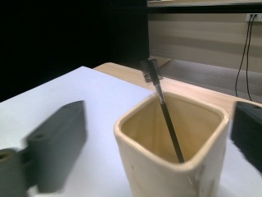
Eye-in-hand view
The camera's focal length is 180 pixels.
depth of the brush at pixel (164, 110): 7.3 inches
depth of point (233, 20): 44.2 inches
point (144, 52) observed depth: 53.6 inches
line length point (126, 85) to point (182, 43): 47.4 inches
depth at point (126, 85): 17.6 inches
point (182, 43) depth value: 58.2 inches
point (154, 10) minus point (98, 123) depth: 29.2 inches
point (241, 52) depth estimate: 46.6 inches
